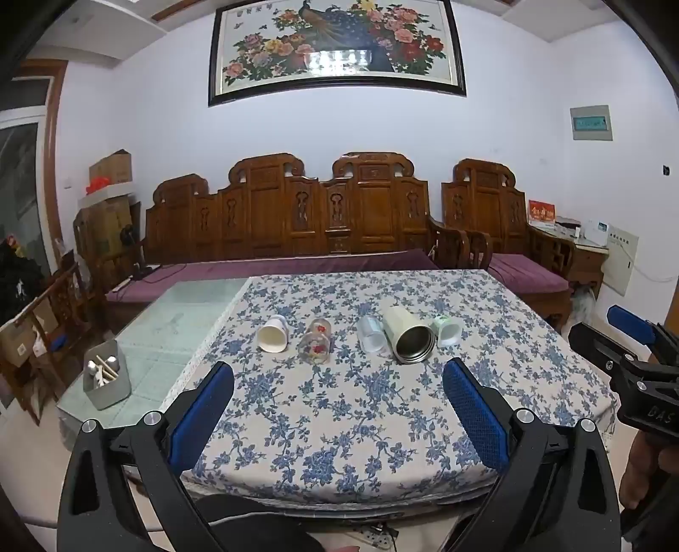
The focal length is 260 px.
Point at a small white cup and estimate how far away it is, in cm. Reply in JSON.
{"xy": [272, 336], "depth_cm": 57.0}
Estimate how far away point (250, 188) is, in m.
1.576
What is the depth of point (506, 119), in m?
1.322
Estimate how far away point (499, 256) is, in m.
1.465
